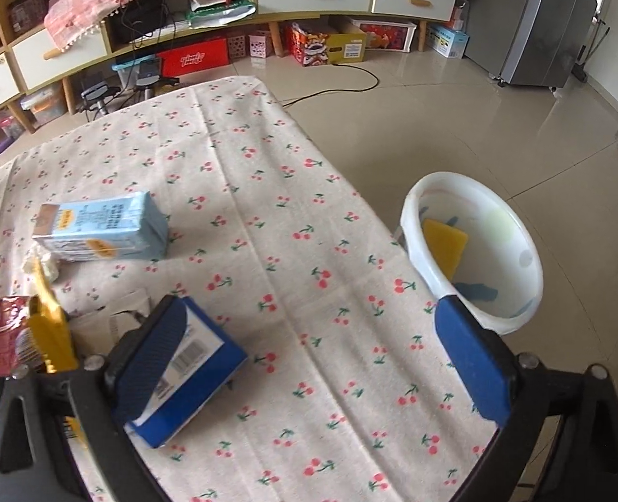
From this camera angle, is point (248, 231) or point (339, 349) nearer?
point (339, 349)

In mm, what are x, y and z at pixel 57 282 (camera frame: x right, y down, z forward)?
(-225, 37, 199)

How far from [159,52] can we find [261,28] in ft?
1.354

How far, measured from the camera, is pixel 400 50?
1.155 m

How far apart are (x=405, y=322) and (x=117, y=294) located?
22.6 centimetres

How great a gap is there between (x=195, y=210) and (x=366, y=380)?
0.193 m

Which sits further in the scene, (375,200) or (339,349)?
(375,200)

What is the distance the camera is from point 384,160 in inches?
29.41

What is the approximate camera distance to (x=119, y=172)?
263mm

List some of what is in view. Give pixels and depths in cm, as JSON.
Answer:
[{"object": "cherry-print tablecloth", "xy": [274, 221], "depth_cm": 24.7}]

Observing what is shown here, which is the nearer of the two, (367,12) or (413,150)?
(413,150)

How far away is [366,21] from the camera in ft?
3.224

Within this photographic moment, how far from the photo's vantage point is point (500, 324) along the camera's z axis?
212 mm

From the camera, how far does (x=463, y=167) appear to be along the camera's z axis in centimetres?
76.5

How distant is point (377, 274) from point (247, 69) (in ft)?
3.414

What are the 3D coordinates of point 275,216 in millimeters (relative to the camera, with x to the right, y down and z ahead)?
(-28, -29, 250)

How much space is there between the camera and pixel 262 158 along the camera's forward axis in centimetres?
28.3

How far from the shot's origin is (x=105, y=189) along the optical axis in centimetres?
25.2
